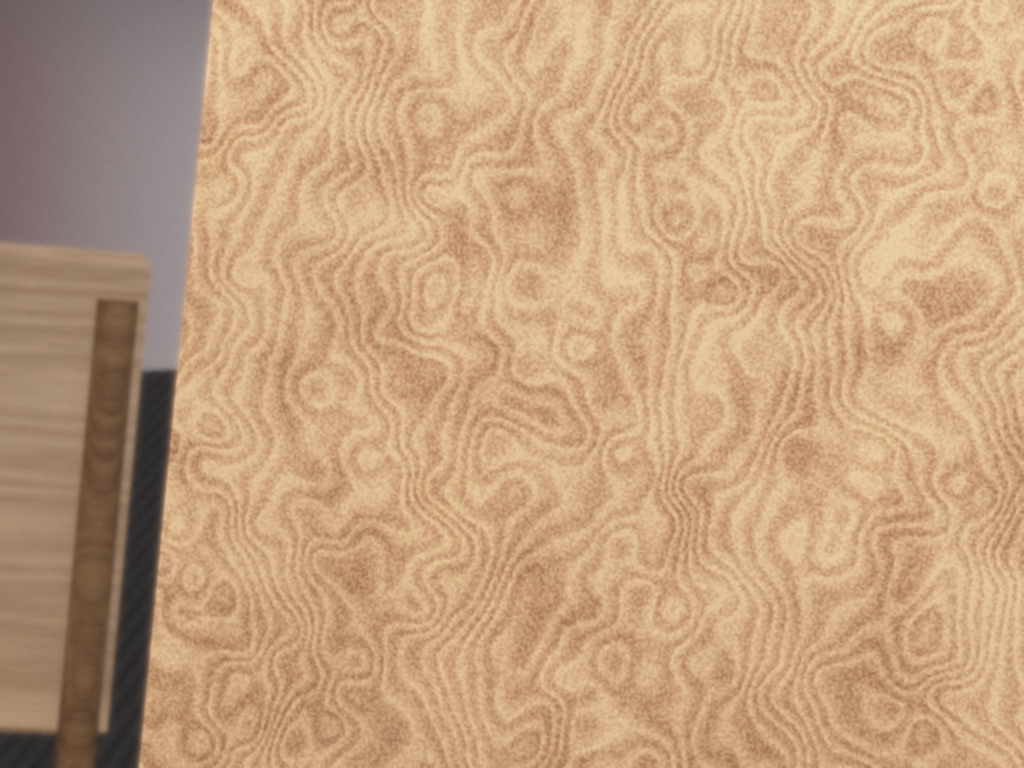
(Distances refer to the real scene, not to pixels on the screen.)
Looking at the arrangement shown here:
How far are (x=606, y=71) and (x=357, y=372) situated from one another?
7.6 centimetres

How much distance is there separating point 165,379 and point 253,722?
18.729 ft

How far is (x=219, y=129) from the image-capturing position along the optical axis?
25.81 inches

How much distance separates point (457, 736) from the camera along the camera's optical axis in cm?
66.1

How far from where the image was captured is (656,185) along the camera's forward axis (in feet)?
2.083

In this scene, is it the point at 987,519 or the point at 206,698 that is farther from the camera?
the point at 206,698

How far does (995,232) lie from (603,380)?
79 mm

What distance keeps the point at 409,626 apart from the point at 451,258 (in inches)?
2.84

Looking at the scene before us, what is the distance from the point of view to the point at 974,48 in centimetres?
61.6

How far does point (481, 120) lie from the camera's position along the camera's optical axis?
64.2 cm

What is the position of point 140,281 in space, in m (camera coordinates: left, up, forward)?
(0.247, 0.068, 2.281)

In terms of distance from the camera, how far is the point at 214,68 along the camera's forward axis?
65.4 cm

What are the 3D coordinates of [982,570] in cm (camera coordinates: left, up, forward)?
(-8.6, -3.4, 63.0)

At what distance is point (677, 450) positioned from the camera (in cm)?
64.1

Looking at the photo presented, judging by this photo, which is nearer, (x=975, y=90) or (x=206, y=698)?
(x=975, y=90)

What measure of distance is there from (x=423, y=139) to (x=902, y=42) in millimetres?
92

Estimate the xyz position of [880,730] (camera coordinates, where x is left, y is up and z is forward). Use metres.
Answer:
(-0.069, -0.065, 0.639)

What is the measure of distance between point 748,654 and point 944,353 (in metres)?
0.069

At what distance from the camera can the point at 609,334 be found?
641mm

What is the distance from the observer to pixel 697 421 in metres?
0.639
